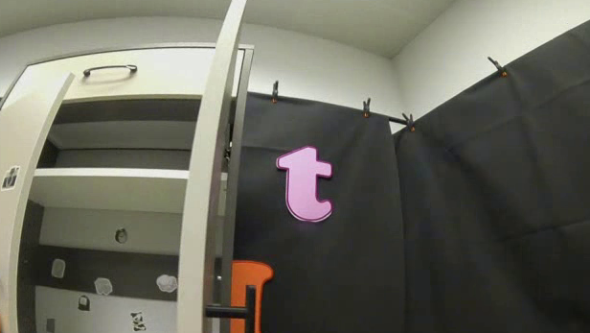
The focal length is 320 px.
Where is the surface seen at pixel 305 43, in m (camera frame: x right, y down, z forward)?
(0.081, -1.023, 2.067)

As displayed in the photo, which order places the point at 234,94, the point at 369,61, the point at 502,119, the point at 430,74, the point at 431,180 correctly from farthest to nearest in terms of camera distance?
the point at 369,61, the point at 430,74, the point at 431,180, the point at 502,119, the point at 234,94

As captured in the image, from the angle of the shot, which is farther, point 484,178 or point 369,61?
point 369,61

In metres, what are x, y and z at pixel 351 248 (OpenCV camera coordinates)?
(0.188, 0.293, 0.948)

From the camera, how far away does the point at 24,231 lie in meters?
0.51

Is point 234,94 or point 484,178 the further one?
point 484,178

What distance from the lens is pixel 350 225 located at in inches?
38.83

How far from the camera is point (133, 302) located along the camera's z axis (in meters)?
0.59

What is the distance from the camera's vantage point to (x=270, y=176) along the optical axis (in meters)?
0.99

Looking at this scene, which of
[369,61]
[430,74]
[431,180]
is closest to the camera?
[431,180]

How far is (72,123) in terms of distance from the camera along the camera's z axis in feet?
1.80

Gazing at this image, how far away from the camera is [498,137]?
79.2cm

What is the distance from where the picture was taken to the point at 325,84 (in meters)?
1.90

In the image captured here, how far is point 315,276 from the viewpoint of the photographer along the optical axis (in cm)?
86.8

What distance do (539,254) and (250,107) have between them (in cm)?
105.0

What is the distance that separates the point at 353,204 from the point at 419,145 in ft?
1.36

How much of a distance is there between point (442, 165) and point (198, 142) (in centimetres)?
99.4

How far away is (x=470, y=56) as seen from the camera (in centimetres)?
139.6

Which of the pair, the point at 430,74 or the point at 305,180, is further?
the point at 430,74

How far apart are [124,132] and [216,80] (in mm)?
518

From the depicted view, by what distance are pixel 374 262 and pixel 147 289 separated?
2.318ft

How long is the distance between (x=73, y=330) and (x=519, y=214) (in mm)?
1209

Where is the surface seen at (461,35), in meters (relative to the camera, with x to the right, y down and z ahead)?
(0.967, -0.961, 1.484)
